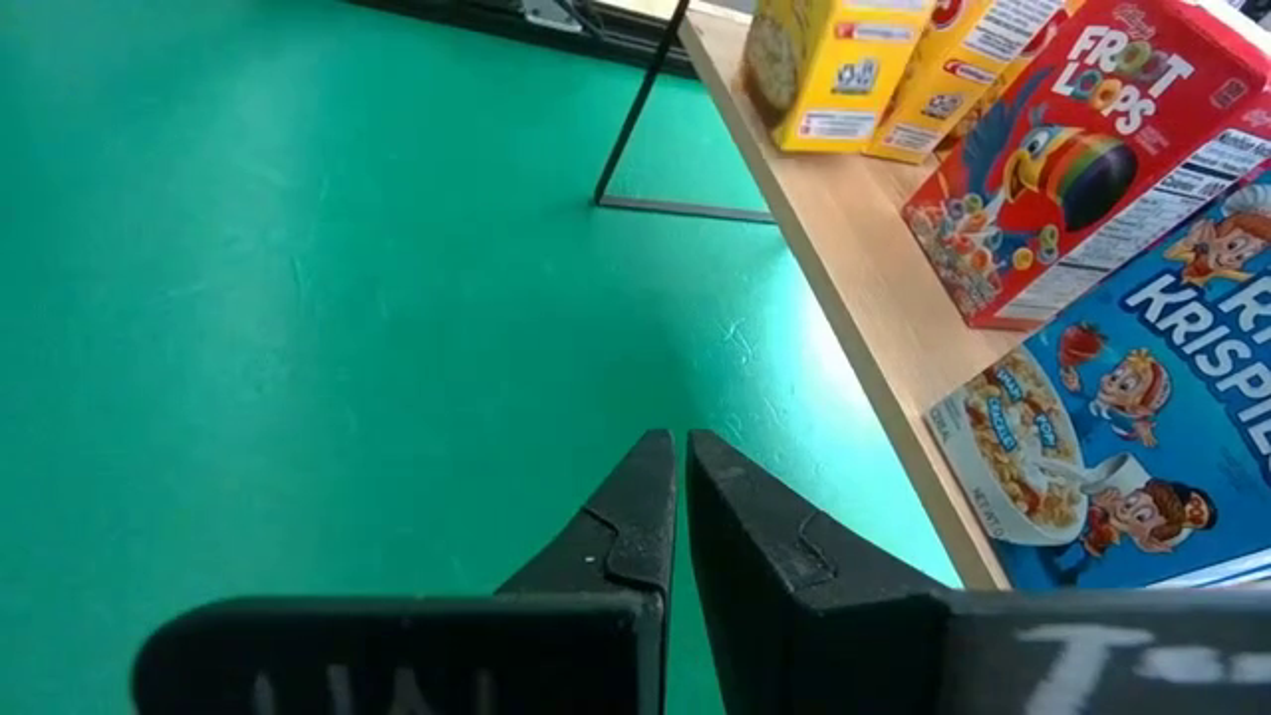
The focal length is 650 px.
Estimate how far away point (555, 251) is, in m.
0.42
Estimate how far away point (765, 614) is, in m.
0.07
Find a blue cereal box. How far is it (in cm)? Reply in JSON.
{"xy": [1105, 433], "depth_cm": 17.4}
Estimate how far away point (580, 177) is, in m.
0.48
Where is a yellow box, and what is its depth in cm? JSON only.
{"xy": [827, 46], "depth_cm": 27.0}
